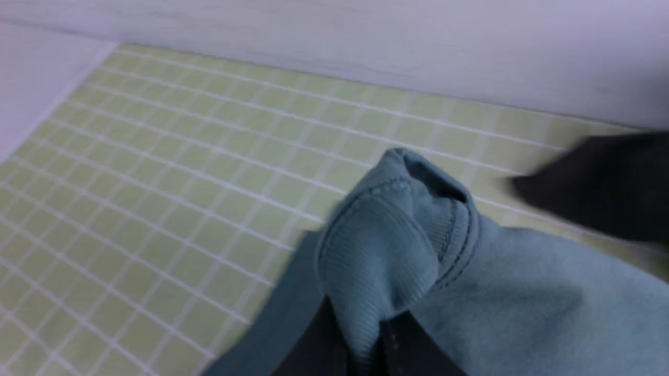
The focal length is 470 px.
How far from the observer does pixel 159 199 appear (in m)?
0.562

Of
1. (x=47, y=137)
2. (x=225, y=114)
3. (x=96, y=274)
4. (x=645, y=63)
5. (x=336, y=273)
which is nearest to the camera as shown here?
(x=336, y=273)

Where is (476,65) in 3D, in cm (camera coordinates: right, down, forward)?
(12.9, -12.9, 46.4)

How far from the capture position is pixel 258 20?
22.41 inches

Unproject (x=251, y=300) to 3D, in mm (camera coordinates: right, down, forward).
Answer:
(-87, 97, 442)

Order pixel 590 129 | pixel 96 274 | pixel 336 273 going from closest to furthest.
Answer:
pixel 336 273 → pixel 590 129 → pixel 96 274

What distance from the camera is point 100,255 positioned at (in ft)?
1.764

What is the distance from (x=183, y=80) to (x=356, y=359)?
680 mm

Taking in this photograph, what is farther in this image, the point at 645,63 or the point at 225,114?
the point at 225,114

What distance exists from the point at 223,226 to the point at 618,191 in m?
0.370

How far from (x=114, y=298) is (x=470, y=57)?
0.434 meters

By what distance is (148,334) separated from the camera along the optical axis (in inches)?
17.94

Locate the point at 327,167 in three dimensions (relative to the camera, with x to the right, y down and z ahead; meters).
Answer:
(-0.018, -0.032, 0.510)

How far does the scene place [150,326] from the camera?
0.460 metres

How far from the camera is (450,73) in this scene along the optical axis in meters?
0.491

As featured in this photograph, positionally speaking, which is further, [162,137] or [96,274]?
[162,137]

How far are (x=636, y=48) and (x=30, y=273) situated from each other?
0.658m

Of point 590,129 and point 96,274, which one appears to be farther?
point 96,274

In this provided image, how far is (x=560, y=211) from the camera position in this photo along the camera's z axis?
401 mm

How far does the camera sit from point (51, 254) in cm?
56.3

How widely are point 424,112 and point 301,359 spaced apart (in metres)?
0.459

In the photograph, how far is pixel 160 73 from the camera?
0.725 meters

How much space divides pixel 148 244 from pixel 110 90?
34.1cm
